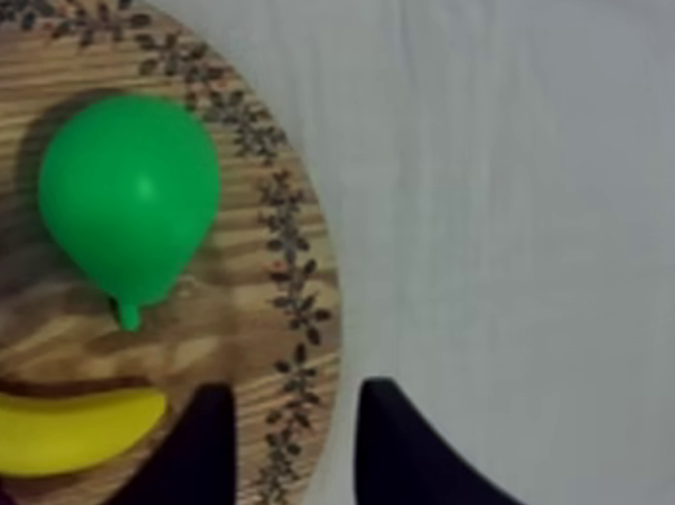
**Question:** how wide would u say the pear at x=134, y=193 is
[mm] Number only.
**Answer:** 69

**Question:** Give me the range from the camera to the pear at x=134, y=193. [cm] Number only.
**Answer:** 26.2

